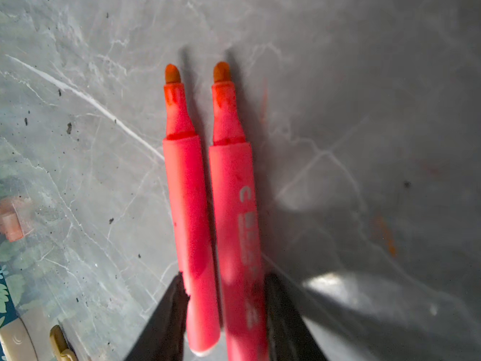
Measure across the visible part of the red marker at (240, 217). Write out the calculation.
Actual size ≈ 1.5 cm
Edge pixels: (215, 219), (256, 216)
Size in the image = √((256 - 215)² + (219 - 216)²) = 41 px
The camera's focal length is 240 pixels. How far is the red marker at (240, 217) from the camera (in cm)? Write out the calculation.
Depth = focal length · actual size / size in the image = 240 · 1.5 / 41 = 8.8 cm
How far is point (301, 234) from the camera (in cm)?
8.4
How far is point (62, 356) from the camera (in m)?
0.316
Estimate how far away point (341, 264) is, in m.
0.078
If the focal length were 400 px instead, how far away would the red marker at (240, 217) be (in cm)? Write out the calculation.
Depth = focal length · actual size / size in the image = 400 · 1.5 / 41 = 14.6 cm
